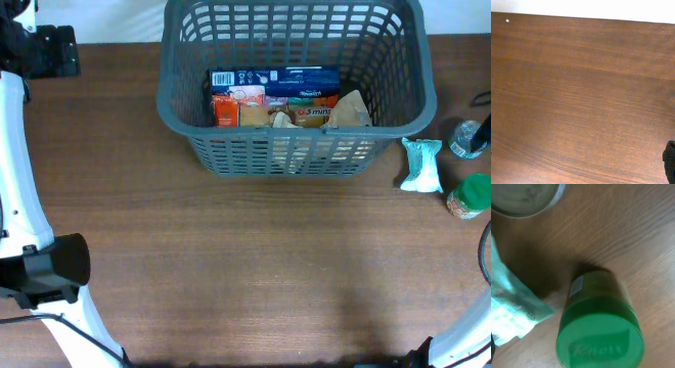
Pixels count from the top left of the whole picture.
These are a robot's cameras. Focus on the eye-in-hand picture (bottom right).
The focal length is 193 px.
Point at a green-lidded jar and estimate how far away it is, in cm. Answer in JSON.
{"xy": [599, 331], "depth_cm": 13.6}
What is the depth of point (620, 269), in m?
0.209
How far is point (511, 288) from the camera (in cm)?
19.8
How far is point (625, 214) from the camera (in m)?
0.188
